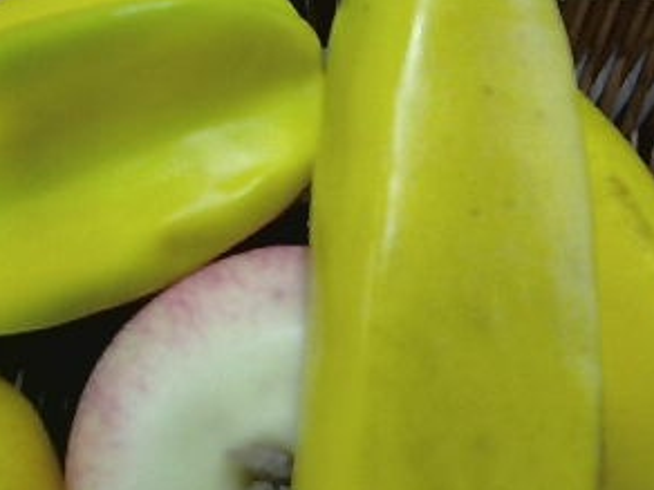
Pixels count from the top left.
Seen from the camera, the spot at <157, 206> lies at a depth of 17 cm.
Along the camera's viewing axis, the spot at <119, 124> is 17 cm out.
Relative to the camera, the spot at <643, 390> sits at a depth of 14 cm.
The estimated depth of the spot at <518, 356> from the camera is 13 cm.
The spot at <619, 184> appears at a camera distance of 16 cm.
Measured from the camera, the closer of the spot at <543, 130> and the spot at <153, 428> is the spot at <543, 130>.
